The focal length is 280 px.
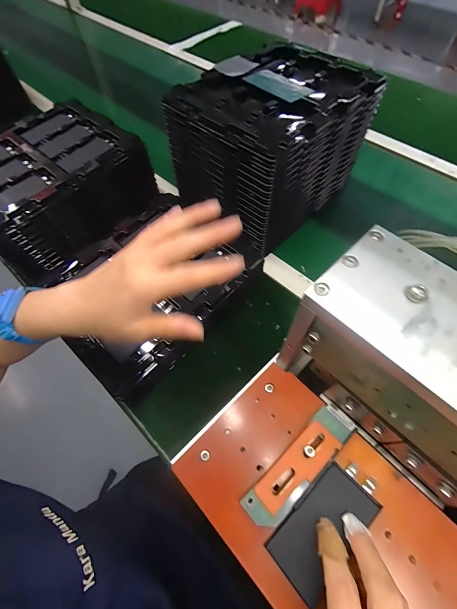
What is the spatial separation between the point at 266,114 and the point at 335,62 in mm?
164

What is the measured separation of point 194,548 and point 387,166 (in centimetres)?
76.2

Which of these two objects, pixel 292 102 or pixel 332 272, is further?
pixel 292 102

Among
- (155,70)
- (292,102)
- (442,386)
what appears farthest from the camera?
(155,70)

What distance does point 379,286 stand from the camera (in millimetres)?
171

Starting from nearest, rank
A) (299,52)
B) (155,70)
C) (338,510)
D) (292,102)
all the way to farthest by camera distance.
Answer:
(338,510) < (292,102) < (299,52) < (155,70)

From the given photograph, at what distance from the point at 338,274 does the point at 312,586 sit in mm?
218

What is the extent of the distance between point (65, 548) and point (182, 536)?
0.941 ft

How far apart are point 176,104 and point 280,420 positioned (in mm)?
437

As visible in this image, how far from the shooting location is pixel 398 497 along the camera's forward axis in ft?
0.749

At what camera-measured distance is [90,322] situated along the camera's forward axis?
0.769 ft

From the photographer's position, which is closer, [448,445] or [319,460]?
[448,445]

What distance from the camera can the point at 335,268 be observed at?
6.96 inches

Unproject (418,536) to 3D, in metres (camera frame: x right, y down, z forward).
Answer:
(0.148, 0.181, 0.217)

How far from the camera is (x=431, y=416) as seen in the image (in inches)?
6.28

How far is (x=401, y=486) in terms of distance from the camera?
0.759 ft

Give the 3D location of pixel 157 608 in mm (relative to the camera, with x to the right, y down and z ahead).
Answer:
(-58, 250, 229)

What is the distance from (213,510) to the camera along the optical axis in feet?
0.764

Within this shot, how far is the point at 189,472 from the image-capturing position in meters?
0.243

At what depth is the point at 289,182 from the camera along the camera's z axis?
1.261 ft

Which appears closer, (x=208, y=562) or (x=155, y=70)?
(x=208, y=562)

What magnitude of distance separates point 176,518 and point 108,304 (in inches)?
15.74

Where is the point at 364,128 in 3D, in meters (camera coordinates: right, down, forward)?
(0.221, -0.287, 0.454)
